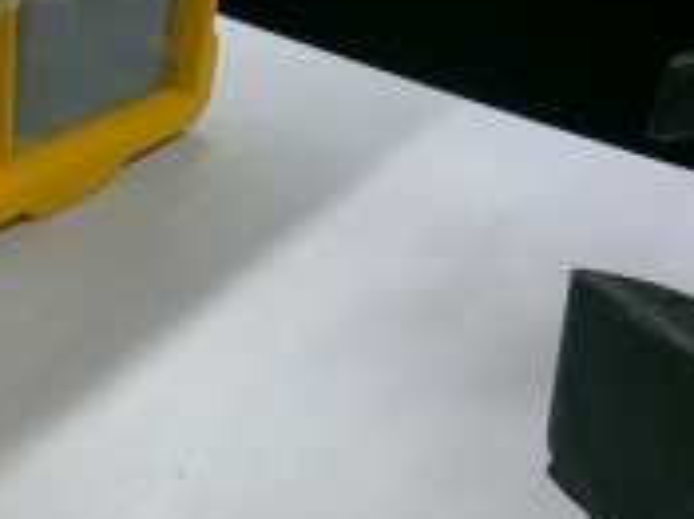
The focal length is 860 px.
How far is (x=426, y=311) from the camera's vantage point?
0.353m

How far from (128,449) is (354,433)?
7.4 cm

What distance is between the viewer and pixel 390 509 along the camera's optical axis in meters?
0.260

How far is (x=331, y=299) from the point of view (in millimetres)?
343

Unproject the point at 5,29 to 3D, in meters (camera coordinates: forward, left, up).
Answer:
(0.289, 0.121, 0.083)

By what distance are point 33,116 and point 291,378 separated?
0.145m

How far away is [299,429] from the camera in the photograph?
277 mm

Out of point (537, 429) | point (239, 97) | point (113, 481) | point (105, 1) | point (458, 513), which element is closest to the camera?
point (113, 481)

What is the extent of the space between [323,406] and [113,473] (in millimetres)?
78

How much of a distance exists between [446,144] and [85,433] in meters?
0.305

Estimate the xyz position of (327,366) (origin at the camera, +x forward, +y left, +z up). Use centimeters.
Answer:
(30.8, 0.8, -3.8)

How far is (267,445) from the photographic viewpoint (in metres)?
0.268

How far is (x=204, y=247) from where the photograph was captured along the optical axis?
35.2cm

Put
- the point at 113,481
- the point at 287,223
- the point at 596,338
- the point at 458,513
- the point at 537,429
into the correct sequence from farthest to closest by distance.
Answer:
the point at 287,223 → the point at 537,429 → the point at 458,513 → the point at 113,481 → the point at 596,338

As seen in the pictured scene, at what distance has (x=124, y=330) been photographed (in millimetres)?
295

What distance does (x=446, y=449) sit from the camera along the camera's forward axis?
288 millimetres

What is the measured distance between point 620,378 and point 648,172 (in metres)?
0.478

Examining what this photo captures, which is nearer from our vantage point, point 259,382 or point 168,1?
point 259,382

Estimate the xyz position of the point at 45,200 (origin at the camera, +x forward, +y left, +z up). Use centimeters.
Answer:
(33.3, 12.2, 2.4)

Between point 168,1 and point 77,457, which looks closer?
point 77,457

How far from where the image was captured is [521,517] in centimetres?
27.3

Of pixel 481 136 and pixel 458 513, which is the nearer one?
pixel 458 513

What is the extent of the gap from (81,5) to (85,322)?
13.0cm
